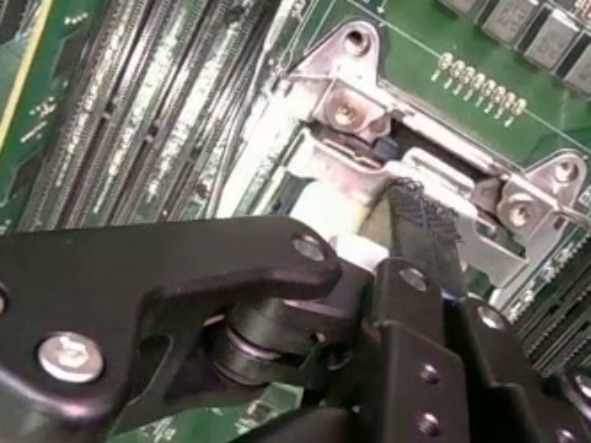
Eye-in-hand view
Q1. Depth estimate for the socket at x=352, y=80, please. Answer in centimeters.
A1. From the viewpoint of this photo, the socket at x=352, y=80 is 15.1 cm away.

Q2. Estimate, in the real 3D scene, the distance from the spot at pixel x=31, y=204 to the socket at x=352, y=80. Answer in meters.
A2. The estimated distance from the socket at x=352, y=80 to the spot at pixel x=31, y=204 is 0.081 m.

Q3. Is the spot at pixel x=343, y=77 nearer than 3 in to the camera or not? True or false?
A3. False.

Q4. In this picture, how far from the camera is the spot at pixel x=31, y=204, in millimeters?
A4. The estimated depth of the spot at pixel x=31, y=204 from the camera is 171 mm.

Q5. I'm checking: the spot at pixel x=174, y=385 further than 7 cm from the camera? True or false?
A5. True.

